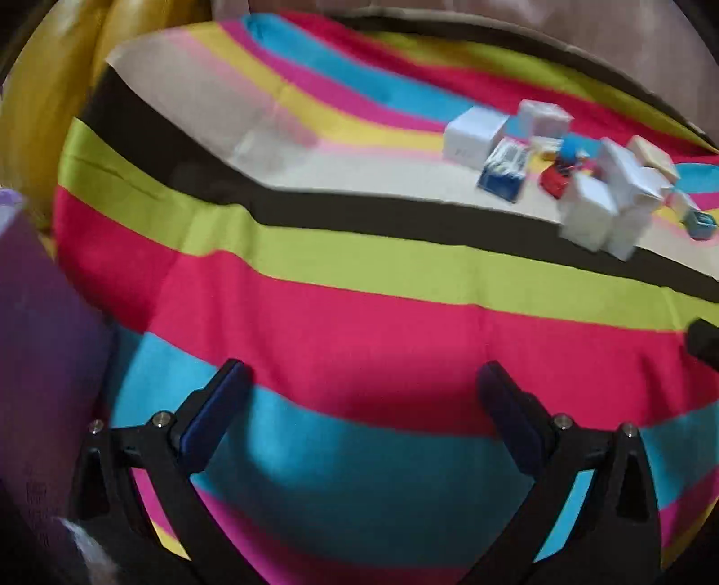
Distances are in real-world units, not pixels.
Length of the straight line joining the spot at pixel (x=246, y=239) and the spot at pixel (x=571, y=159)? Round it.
approximately 24 cm

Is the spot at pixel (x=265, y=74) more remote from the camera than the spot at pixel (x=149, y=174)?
yes

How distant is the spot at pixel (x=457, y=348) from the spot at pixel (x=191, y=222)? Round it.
approximately 17 cm

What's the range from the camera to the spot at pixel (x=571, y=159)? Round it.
approximately 15 cm

